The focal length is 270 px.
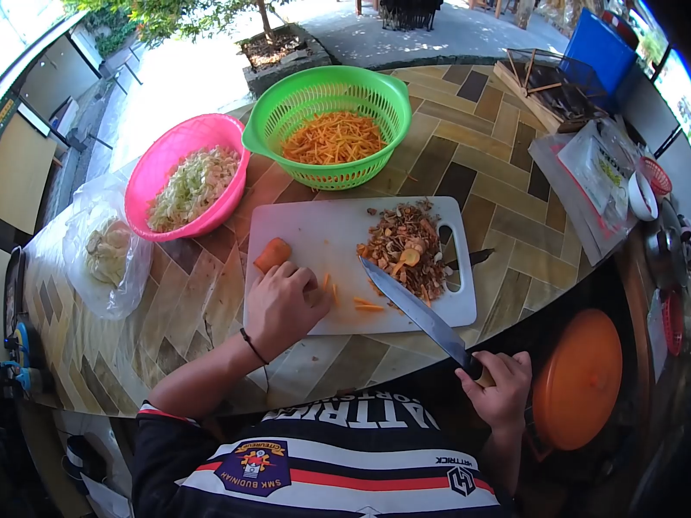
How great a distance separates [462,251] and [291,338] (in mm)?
270

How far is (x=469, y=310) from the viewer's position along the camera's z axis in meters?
0.34

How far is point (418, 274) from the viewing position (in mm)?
356

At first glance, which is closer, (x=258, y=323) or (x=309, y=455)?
(x=309, y=455)

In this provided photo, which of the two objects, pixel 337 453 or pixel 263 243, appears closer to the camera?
pixel 337 453

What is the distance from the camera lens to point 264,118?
1.128 ft

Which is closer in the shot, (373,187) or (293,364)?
(293,364)

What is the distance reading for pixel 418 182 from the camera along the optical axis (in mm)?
419

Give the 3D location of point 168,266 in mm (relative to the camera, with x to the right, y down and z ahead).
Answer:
(-304, 14, 386)

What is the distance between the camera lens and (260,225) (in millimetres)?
395

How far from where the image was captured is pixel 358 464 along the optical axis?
0.18m

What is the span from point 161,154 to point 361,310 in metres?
0.47

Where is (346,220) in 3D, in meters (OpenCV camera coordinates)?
(0.002, -0.058, 0.394)

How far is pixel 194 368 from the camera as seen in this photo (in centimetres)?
25.7

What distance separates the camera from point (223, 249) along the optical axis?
0.40 m

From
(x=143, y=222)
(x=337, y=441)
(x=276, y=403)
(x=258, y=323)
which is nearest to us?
(x=337, y=441)

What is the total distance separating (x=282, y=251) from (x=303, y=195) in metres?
0.11

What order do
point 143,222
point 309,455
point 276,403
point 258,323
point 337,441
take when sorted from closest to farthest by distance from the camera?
point 309,455, point 337,441, point 258,323, point 276,403, point 143,222

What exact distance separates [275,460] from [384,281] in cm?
19.3

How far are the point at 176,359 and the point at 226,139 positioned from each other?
398mm

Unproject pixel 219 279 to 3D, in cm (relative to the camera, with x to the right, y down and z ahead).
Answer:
(-19.5, 3.2, 38.1)

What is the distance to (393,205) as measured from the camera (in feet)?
1.31

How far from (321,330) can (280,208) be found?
7.65 inches
